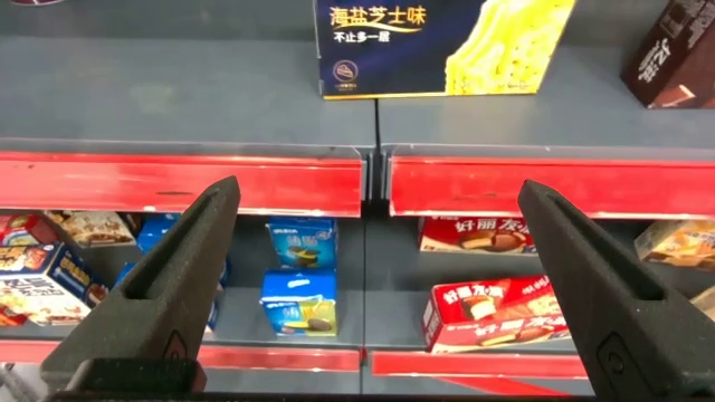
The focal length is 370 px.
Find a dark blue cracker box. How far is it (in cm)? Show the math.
Position in the image: (298, 294)
Opposite edges: (260, 303), (335, 303)
Span in pixels = 335 - 260 = 75 px
True span ≈ 9.7 cm
Depth = focal length × true span / span in pixels = 370 × 9.7 / 75 = 47.9 cm
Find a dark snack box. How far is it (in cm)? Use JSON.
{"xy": [668, 74], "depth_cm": 24.9}
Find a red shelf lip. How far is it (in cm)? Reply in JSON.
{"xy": [442, 184], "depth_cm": 25.2}
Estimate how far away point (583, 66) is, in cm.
30.3
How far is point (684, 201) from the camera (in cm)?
25.3
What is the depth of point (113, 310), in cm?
7.2
